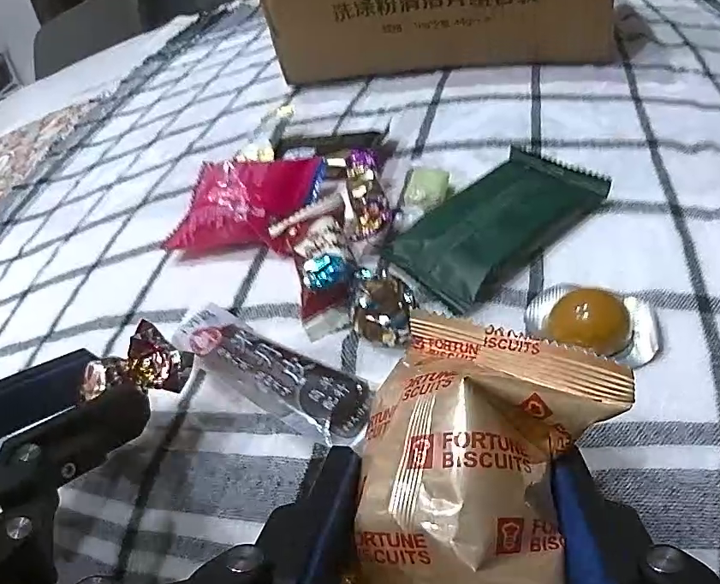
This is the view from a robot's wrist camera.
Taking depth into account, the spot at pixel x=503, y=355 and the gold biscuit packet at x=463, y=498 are 4 centimetres apart.
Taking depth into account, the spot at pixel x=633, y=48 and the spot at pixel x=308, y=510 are 36 centimetres apart.
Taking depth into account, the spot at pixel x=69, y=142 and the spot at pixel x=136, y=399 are 44 centimetres apart.
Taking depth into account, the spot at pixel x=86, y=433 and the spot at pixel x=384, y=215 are 14 centimetres apart.
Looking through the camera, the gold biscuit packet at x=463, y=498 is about 9 centimetres away.
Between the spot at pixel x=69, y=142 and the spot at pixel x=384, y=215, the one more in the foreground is the spot at pixel x=384, y=215.
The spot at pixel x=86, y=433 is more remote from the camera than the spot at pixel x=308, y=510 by 4 centimetres.
